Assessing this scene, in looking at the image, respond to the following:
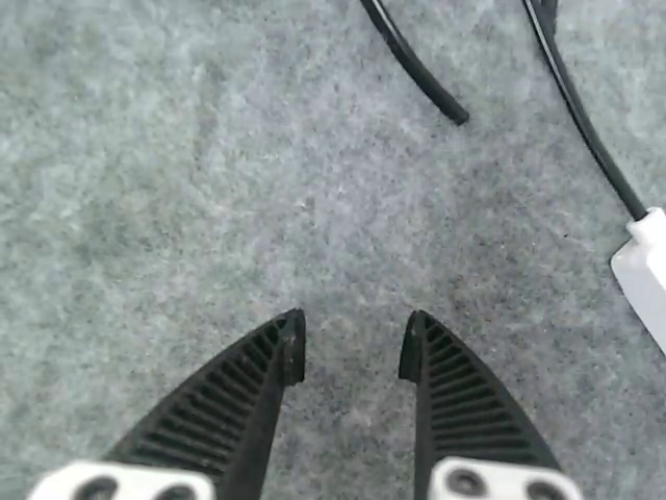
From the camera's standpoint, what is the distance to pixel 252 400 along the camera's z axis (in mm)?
95

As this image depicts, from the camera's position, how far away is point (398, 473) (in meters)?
0.137

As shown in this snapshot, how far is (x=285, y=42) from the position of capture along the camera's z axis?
0.136 meters

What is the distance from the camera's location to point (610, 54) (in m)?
0.162

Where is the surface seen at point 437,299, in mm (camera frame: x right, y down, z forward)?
(29, 15, 143)

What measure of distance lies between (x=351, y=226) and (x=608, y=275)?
0.295 ft

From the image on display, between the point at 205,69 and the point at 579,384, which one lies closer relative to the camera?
the point at 205,69

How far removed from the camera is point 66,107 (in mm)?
122

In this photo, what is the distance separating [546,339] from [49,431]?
0.473 ft

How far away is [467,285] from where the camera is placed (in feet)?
0.479

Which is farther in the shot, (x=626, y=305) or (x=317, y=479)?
(x=626, y=305)

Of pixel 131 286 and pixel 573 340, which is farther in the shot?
pixel 573 340

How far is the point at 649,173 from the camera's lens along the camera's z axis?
0.538ft

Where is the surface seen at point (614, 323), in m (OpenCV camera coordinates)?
(0.091, 0.024, 0.158)

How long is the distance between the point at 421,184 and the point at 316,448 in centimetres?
8.3

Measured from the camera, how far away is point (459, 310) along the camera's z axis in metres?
0.145

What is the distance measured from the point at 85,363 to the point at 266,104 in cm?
8.4

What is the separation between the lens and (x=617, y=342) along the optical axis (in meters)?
0.158

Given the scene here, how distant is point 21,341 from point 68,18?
8.4cm

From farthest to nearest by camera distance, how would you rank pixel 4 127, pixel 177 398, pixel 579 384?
pixel 579 384 → pixel 4 127 → pixel 177 398

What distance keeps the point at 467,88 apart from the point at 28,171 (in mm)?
127

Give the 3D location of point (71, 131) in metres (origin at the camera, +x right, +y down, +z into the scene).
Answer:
(-0.070, -0.031, 0.122)

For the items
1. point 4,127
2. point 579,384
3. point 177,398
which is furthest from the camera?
point 579,384
